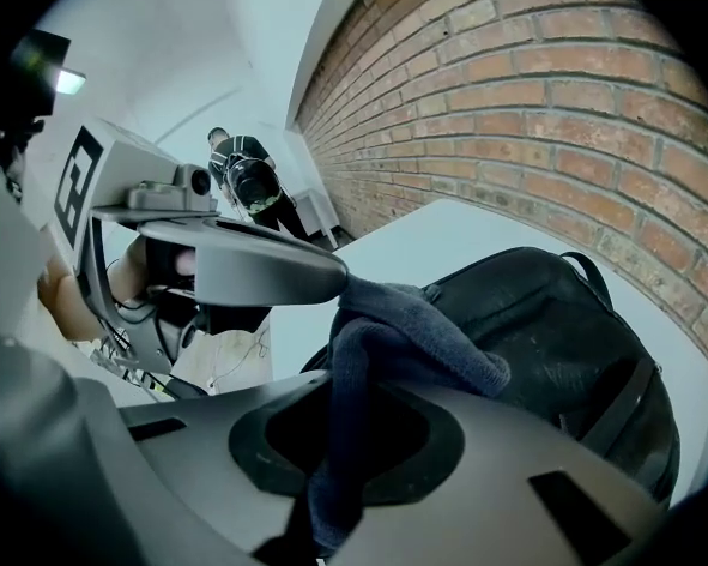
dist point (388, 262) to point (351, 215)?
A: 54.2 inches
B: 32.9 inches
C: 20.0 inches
A
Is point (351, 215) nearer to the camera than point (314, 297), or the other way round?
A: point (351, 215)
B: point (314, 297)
B
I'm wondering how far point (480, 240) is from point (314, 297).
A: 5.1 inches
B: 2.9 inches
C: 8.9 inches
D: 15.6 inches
D
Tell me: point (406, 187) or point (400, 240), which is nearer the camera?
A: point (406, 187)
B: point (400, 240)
B
